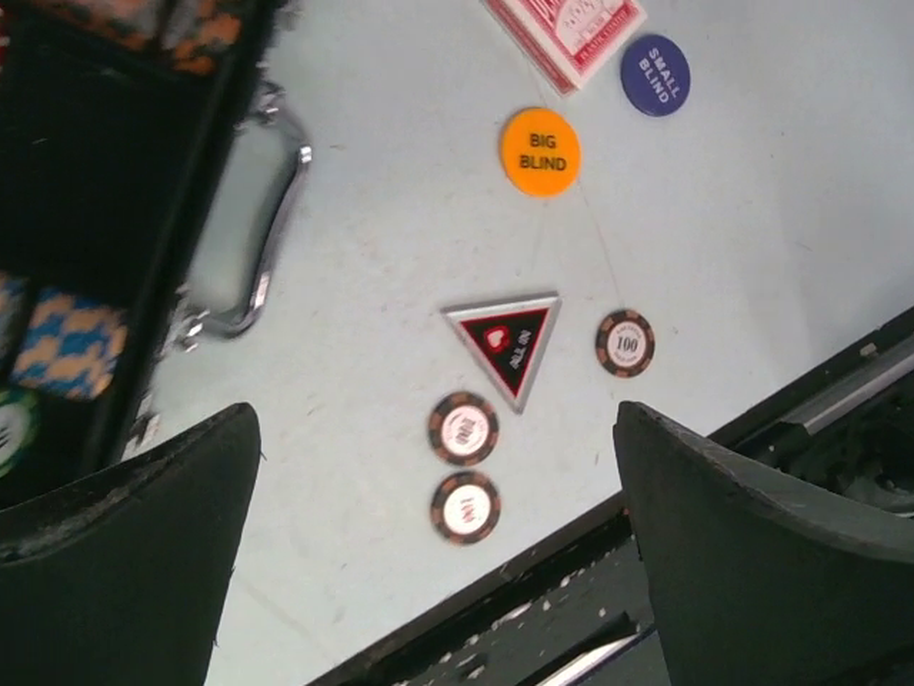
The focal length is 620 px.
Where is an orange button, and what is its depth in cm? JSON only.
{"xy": [541, 149], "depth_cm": 34.3}
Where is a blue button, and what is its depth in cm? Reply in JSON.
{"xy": [654, 70], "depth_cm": 36.5}
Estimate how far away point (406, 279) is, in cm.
32.3
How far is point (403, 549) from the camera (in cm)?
32.7
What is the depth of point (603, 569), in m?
0.365
